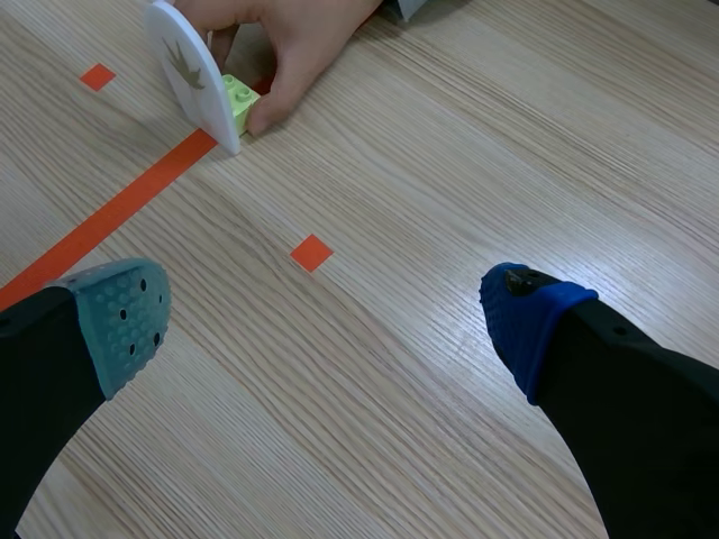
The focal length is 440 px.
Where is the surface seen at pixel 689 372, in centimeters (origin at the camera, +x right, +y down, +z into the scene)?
(4.6, 1.5, 6.2)

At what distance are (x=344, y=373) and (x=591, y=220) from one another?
19.5 centimetres

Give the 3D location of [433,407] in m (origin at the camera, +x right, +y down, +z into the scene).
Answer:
(0.038, 0.079, 0.248)

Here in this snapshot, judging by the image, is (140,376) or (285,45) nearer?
(140,376)

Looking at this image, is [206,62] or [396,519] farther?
[206,62]

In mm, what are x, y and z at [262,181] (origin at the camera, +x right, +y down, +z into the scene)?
(-71, -59, 299)

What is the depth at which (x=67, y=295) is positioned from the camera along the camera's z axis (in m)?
0.09

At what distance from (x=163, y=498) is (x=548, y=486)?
20.4 cm

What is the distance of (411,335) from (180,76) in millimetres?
220

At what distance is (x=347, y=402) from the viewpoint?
24.8cm

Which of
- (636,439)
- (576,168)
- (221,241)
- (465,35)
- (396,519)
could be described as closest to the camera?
(636,439)

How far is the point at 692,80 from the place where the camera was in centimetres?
34.7

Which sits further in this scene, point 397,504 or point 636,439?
point 397,504

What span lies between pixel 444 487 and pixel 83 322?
20.3 centimetres

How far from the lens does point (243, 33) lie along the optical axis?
0.35 m

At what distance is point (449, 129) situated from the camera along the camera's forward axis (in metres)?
0.32

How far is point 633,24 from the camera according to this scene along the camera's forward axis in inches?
14.53

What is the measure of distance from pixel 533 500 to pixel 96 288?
0.23 meters

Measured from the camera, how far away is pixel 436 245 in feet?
0.94

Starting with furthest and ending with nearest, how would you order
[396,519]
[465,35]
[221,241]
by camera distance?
[465,35] > [221,241] > [396,519]

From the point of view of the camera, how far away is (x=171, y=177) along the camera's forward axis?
11.73 inches

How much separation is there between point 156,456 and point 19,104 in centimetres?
27.4

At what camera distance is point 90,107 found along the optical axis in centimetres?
31.8
